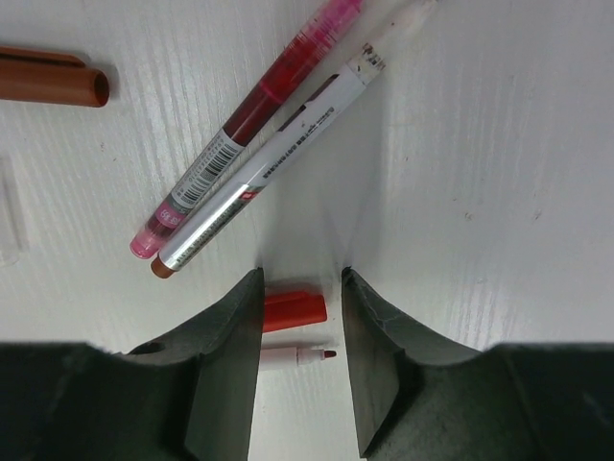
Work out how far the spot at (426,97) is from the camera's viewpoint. 4.6 in
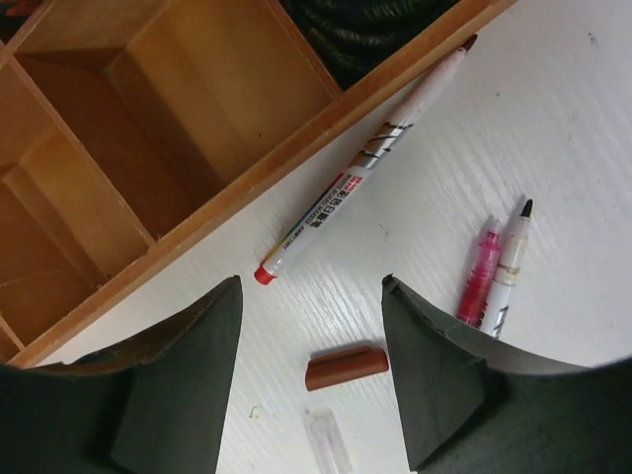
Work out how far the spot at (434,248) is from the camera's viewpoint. 6.8 in
